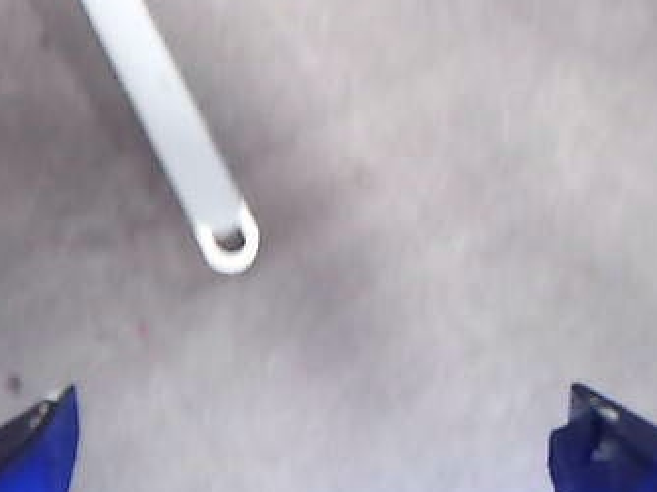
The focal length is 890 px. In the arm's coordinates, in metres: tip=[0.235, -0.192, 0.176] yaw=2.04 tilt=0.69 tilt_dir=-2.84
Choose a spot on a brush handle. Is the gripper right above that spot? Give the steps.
Brush handle: at (132, 50)
Spot straight below the gripper: (253, 482)
Error right in the image ~ -0.046 m
Error up in the image ~ 0.148 m
Image right, in the arm's axes = (cos(yaw), sin(yaw)) = (cos(2.04), sin(2.04)) = (-0.452, 0.892)
Image up, in the arm's axes = (-sin(yaw), cos(yaw)) = (-0.892, -0.452)
Move = error right * image right + error up * image up = -0.046 * (-0.452, 0.892) + 0.148 * (-0.892, -0.452) = (-0.111, -0.108) m
New position = tip + move = (0.235, -0.192) + (-0.111, -0.108) = (0.124, -0.300) m
Length of the move = sqrt((-0.111)**2 + (-0.108)**2) = 0.155 m
Lined up (within 0.02 m)? 0.155 >= 0.02, so no
